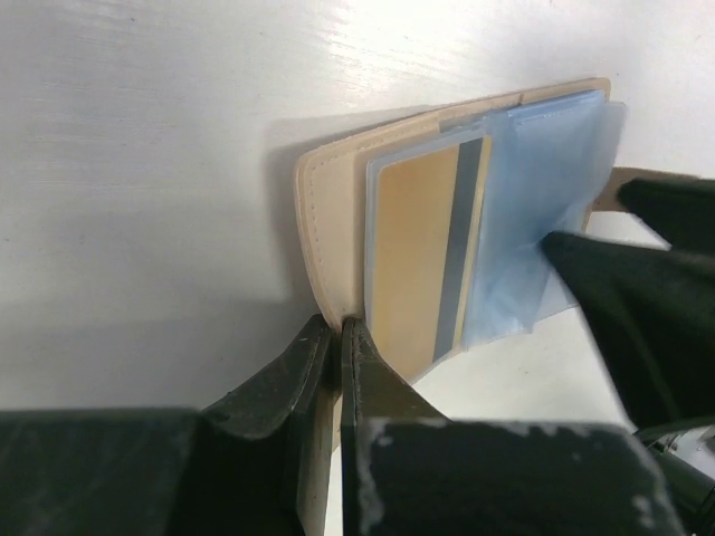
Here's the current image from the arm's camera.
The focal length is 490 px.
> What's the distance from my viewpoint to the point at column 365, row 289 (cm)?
15.4 cm.
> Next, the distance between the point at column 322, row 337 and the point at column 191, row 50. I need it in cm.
7.2 cm.
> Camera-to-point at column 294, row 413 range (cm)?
7.6 cm.
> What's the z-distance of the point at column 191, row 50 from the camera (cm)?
10.4 cm.
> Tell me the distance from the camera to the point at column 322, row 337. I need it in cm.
12.2 cm.
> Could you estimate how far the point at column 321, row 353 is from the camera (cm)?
11.0 cm.
